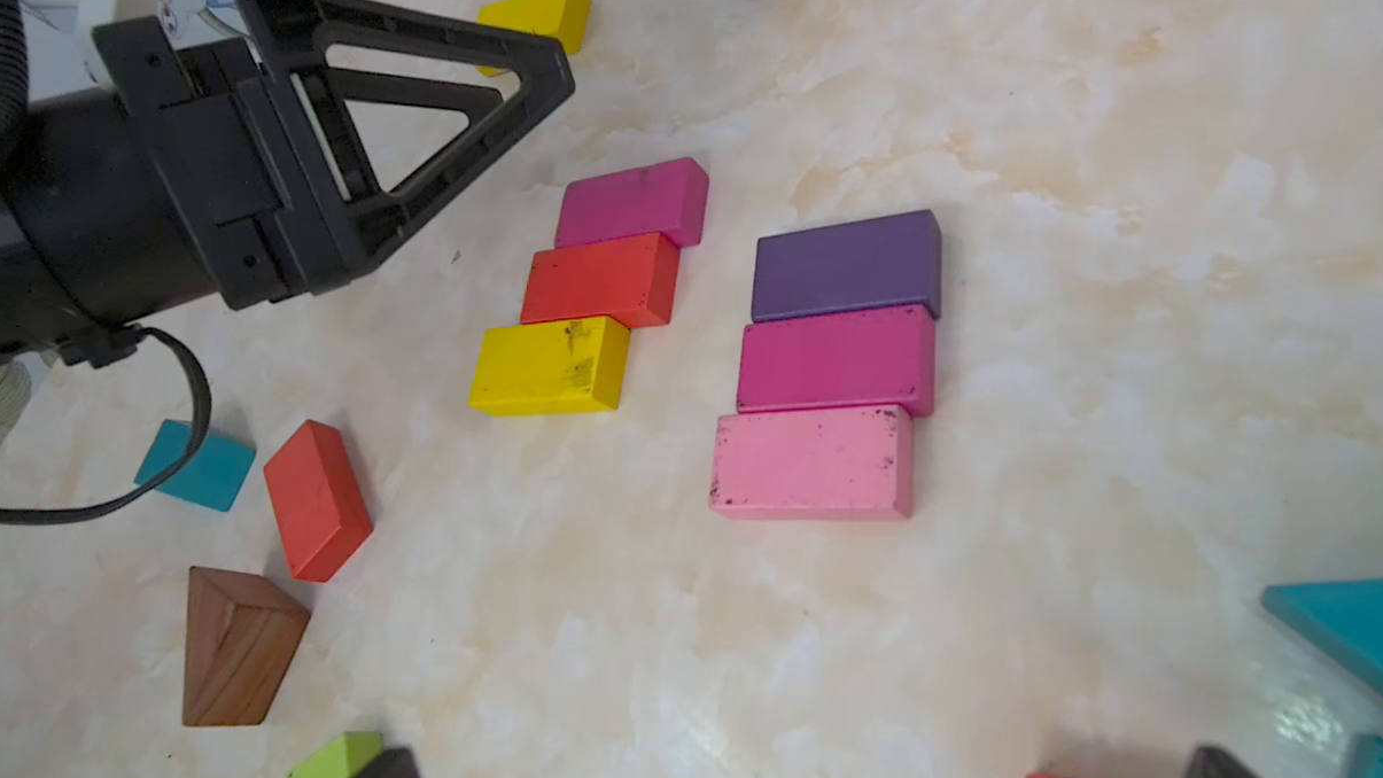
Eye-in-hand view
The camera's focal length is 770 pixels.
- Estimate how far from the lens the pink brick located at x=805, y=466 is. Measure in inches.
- ~8.9 inches
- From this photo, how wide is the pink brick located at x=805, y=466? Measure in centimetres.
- ~3.0 centimetres
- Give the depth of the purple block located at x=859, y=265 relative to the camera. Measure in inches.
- ~9.6 inches
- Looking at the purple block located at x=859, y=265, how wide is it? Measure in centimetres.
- ~2.8 centimetres
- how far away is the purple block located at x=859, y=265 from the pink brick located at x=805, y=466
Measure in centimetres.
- ~6.2 centimetres
